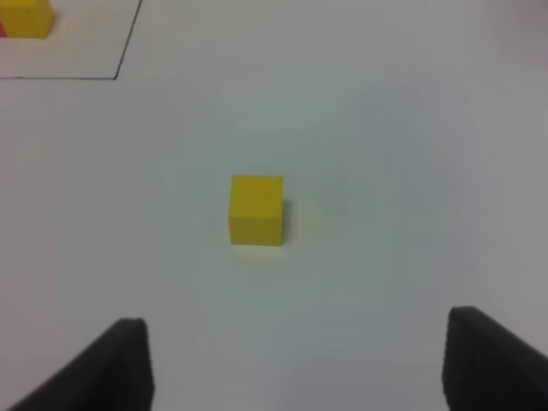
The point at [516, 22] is 0 centimetres above the table.
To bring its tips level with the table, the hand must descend 23 centimetres.
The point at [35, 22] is 2 centimetres above the table.
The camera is 34 centimetres above the table.
